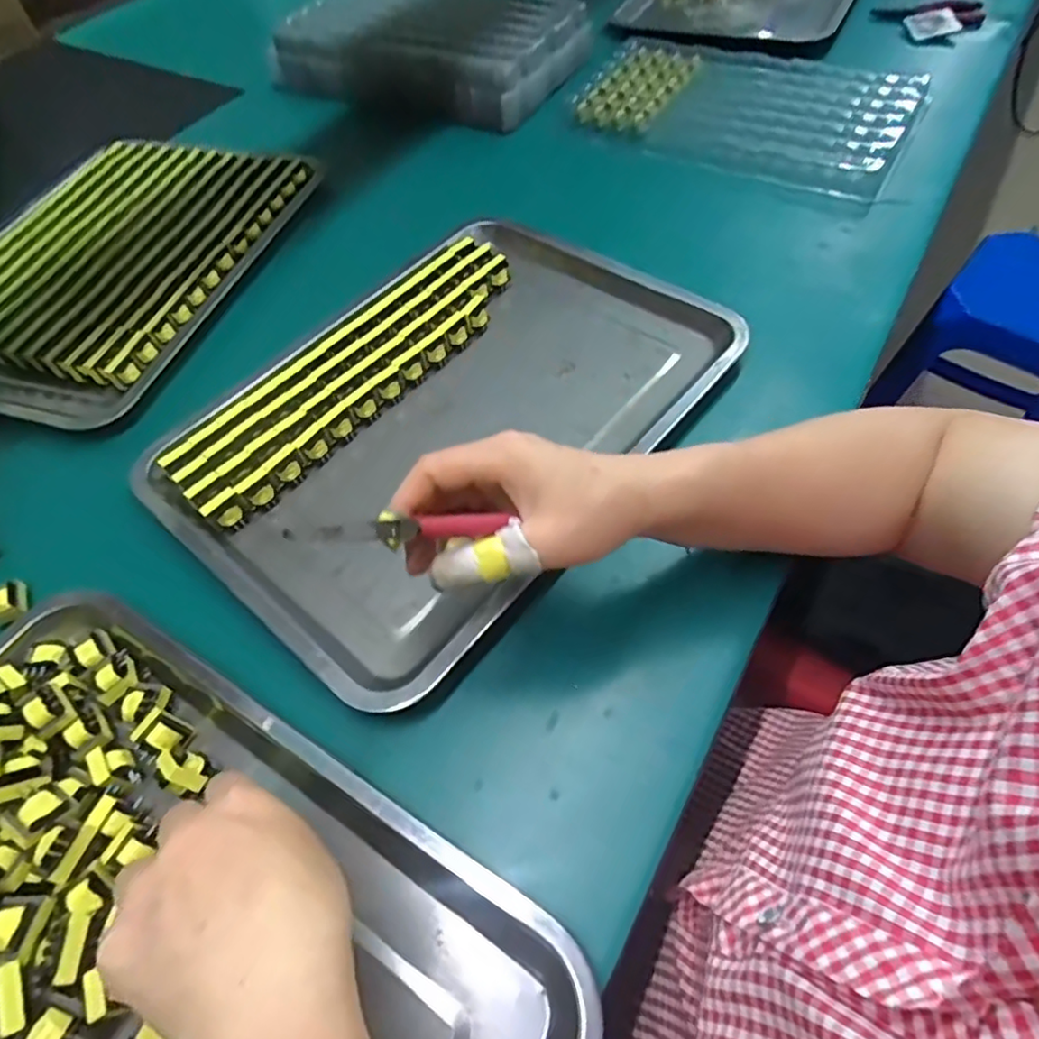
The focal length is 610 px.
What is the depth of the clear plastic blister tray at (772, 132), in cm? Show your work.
Endpoints: (574, 98), (905, 141)
True span ≈ 36.1 cm
Span in the image = √((905 - 574)² + (141 - 98)²) = 334 px
Depth = focal length × true span / span in the image = 610 × 36.1 / 334 = 65.9 cm
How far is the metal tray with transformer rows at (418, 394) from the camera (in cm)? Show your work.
Endpoints: (717, 303), (335, 697)
True span ≈ 40.9 cm
Span in the image = √((717 - 335)² + (697 - 303)²) = 549 px
Depth = focal length × true span / span in the image = 610 × 40.9 / 549 = 45.4 cm
